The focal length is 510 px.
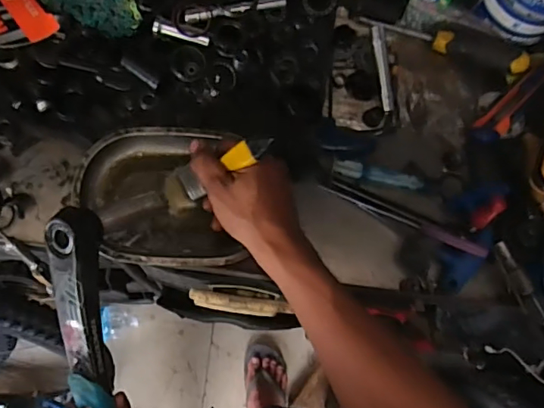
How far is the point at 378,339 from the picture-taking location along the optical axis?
41.0 cm

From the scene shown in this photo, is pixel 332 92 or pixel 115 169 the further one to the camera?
pixel 332 92

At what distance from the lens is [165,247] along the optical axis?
1.863 feet

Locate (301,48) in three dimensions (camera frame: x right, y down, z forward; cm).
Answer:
(3.4, -19.3, 64.5)

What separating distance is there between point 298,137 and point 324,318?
0.802ft

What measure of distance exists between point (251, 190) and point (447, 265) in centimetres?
26.3

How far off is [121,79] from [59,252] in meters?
0.252

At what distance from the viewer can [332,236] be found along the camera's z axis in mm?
598

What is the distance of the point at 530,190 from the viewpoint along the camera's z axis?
58.9 centimetres

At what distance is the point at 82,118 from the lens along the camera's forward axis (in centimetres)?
58.1

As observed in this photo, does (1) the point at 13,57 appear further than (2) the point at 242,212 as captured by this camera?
Yes

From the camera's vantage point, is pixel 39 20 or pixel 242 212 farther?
pixel 39 20

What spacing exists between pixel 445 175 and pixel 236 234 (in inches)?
11.67

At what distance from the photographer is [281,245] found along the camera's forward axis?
44.3 centimetres

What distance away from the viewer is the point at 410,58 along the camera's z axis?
64.3 cm

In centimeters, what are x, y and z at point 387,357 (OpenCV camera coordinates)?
(8.9, 12.0, 39.9)

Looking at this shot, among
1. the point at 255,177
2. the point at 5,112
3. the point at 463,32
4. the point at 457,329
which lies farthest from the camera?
the point at 457,329

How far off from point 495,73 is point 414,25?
113mm

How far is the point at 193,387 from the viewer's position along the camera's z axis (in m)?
1.326

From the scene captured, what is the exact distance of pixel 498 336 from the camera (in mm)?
1104

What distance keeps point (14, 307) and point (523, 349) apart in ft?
3.248

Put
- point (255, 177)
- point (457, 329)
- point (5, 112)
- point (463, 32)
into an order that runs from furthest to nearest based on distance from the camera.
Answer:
point (457, 329) → point (463, 32) → point (5, 112) → point (255, 177)

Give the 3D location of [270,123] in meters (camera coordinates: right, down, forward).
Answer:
(-0.004, -0.090, 0.581)
